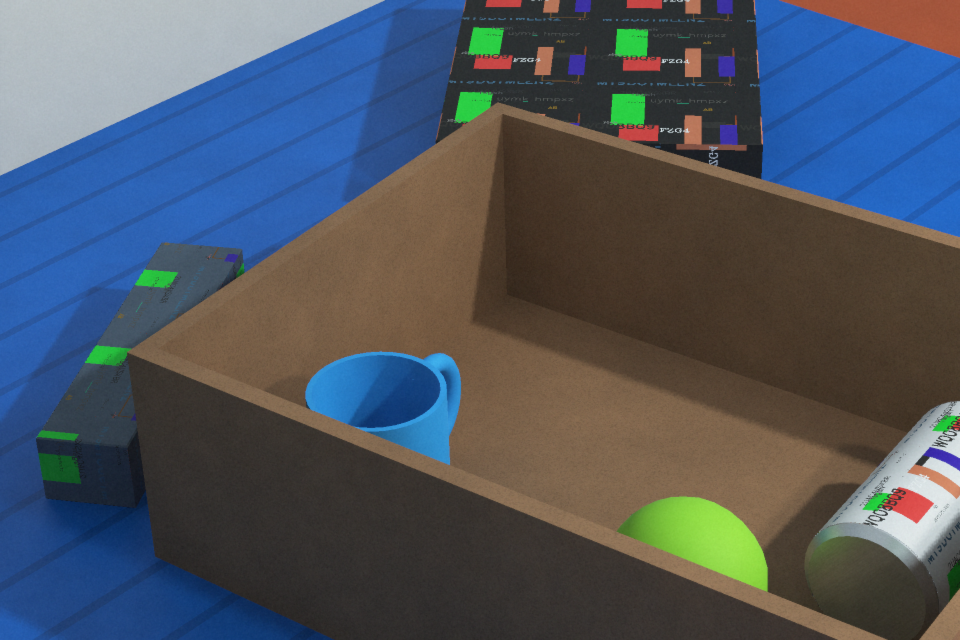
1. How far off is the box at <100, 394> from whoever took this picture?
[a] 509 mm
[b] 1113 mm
[b]
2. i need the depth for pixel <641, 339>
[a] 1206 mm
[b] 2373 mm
[a]
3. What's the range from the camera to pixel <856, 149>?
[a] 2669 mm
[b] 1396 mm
[b]
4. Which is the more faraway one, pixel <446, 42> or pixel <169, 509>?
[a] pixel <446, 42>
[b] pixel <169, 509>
[a]
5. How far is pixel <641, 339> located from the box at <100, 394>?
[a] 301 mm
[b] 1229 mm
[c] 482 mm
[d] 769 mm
[a]
